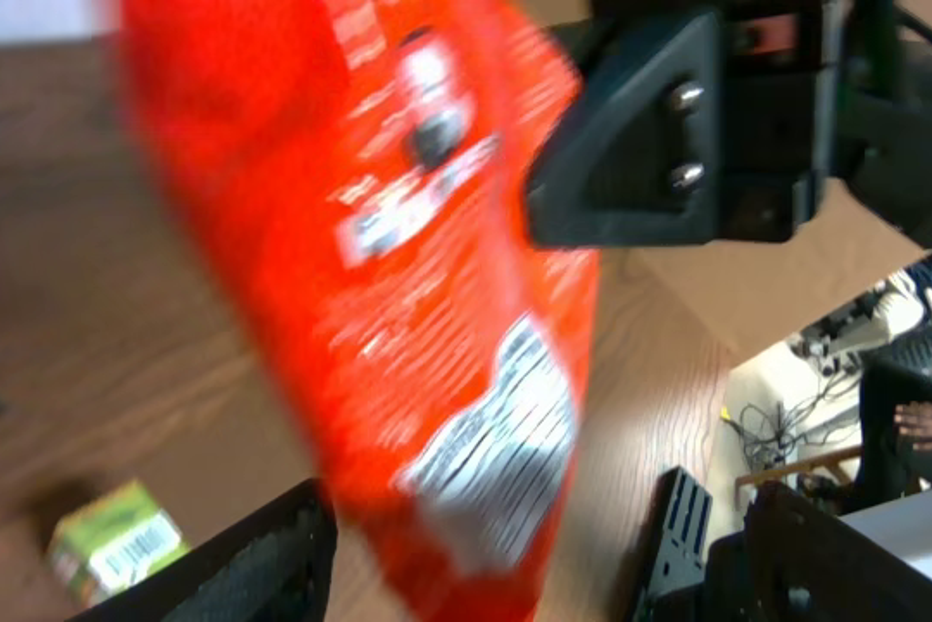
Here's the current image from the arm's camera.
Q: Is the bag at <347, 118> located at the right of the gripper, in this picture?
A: no
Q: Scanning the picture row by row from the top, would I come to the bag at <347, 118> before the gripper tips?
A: yes
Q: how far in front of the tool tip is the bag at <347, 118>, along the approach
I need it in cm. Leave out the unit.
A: 1.4
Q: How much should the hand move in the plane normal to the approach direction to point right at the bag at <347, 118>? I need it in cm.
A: left: 2.6; up: 6.2
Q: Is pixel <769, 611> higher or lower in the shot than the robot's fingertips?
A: lower
